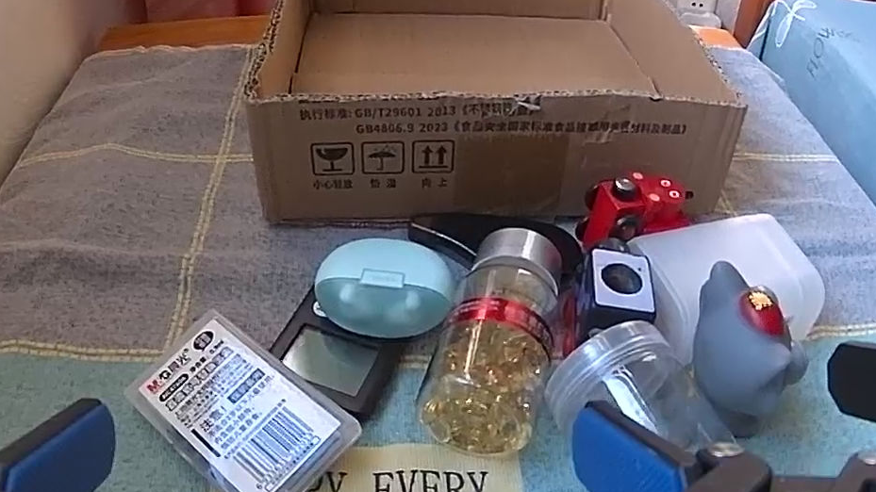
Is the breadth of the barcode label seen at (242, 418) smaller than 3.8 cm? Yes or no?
No

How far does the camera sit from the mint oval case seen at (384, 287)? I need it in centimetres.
~29.0 cm

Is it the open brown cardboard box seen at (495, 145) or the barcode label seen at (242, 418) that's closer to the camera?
The barcode label

